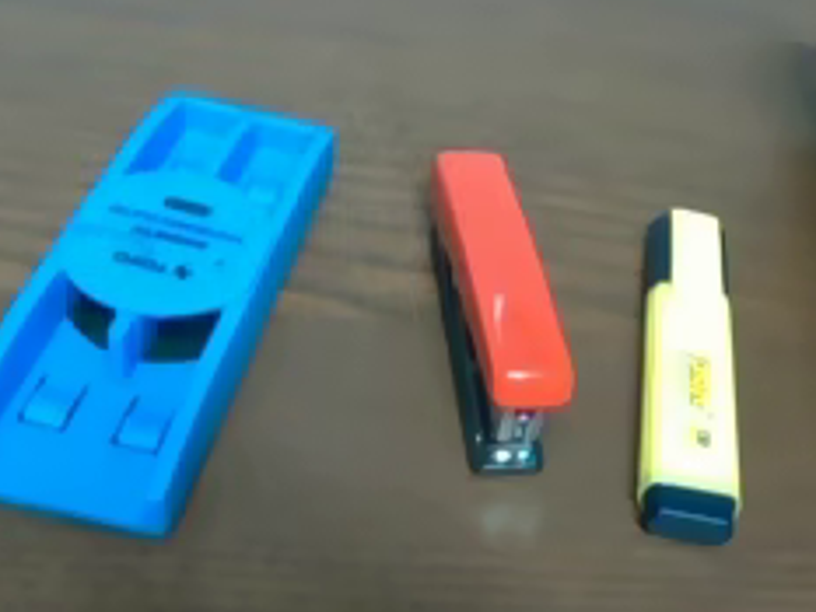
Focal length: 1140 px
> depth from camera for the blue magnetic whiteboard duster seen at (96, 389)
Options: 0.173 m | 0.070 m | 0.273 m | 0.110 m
0.273 m
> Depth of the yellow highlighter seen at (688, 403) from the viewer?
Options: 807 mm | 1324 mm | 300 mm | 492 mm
300 mm
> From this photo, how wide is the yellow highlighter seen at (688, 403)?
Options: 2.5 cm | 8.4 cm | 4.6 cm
2.5 cm
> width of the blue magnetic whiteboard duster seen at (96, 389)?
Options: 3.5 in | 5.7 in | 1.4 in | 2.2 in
2.2 in
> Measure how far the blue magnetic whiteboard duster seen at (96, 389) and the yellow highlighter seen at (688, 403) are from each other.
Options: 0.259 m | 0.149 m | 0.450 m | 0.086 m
0.149 m
